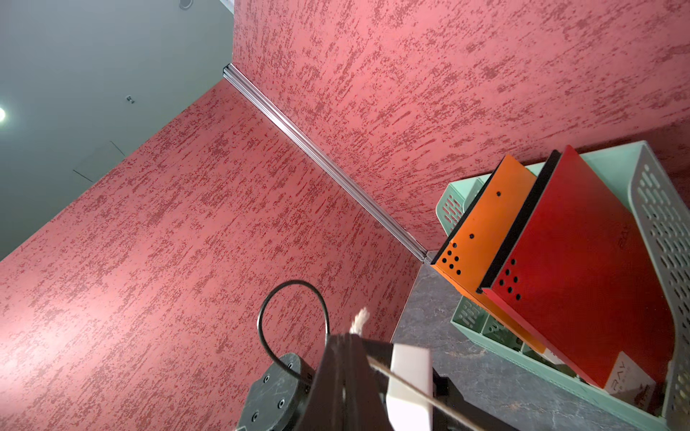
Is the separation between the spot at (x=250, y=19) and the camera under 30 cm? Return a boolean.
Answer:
false
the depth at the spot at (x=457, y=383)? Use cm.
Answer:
approximately 57.0 cm
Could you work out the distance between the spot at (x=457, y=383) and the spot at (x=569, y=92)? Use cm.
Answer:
approximately 59.1 cm
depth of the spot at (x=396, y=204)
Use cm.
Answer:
approximately 86.8 cm
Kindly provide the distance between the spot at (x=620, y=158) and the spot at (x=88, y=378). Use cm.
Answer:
approximately 105.1 cm
